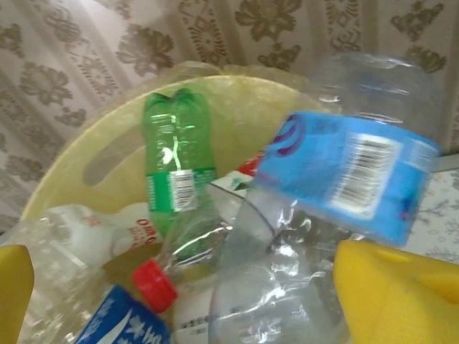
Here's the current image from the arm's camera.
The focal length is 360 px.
If the camera had to dodge the red cap @ (153,283), which way should it dodge, right or left? -> right
If this photo were printed mirror-reversed across a two-page spread, which page would the red cap @ (153,283) be on, left or right? -> right
